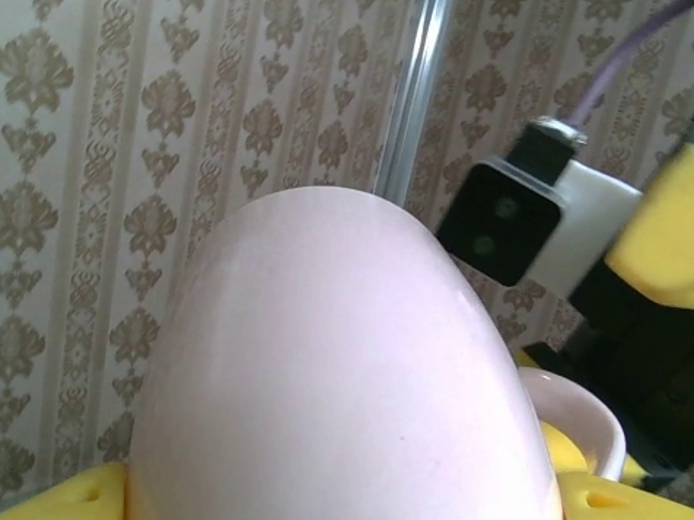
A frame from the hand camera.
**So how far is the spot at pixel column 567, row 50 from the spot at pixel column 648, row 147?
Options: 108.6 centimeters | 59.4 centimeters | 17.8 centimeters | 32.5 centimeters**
17.8 centimeters

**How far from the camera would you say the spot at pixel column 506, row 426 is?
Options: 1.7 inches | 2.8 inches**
2.8 inches

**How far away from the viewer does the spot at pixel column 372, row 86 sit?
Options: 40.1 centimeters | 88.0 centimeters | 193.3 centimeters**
88.0 centimeters

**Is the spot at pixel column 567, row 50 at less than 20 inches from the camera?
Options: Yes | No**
No

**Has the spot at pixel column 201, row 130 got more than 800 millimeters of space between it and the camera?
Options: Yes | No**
No

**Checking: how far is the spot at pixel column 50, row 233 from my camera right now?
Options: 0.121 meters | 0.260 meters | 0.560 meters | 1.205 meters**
0.560 meters

